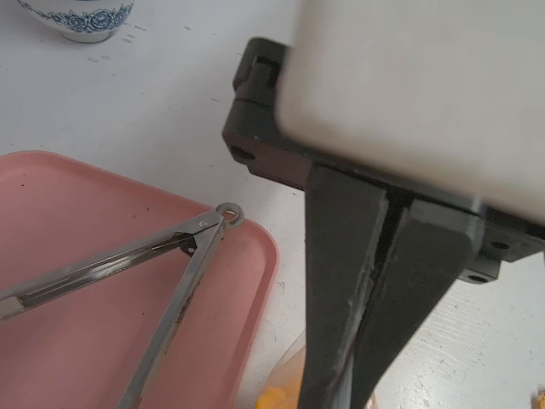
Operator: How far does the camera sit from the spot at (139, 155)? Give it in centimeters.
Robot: about 33.1 cm
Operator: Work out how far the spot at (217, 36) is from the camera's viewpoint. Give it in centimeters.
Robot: about 46.7 cm
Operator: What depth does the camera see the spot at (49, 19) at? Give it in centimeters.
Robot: about 40.0 cm
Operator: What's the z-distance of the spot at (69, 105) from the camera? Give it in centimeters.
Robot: about 36.7 cm
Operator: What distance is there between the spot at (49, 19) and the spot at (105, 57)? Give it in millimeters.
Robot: about 51 mm
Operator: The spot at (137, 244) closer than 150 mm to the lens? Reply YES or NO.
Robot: NO
